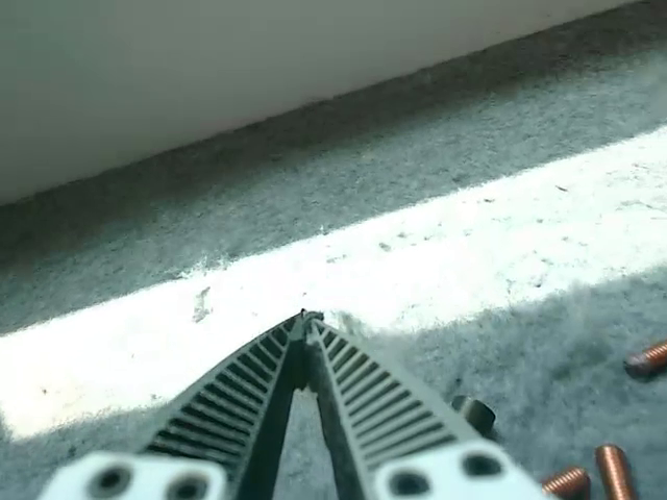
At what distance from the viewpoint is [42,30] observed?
375 millimetres

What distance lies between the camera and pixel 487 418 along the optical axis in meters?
0.191

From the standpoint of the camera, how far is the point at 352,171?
35.4 centimetres

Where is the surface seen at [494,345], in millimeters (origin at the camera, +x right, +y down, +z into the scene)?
(76, 45, 223)

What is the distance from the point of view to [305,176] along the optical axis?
14.36 inches

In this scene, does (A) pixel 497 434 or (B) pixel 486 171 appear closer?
(A) pixel 497 434

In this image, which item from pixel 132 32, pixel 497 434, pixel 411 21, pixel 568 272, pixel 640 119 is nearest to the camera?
pixel 497 434

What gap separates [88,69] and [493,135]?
1.103 feet

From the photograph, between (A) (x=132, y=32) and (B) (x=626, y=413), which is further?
(A) (x=132, y=32)

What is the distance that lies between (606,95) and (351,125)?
192mm

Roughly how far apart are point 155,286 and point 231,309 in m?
0.068

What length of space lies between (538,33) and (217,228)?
0.343m

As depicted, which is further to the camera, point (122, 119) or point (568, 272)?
point (122, 119)

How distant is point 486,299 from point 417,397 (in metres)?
0.162

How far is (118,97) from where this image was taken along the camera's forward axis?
16.48 inches

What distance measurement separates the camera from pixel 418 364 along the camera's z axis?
22.6cm

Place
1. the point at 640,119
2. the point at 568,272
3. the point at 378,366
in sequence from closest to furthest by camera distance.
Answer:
the point at 378,366, the point at 568,272, the point at 640,119

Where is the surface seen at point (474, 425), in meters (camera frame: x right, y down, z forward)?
(0.057, 0.071, 0.189)

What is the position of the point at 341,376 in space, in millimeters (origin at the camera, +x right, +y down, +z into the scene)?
(2, 28, 104)

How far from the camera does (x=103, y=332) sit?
11.75 inches

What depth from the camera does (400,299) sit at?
256 millimetres

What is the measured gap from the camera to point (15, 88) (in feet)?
1.310

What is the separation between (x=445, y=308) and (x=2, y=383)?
0.889ft
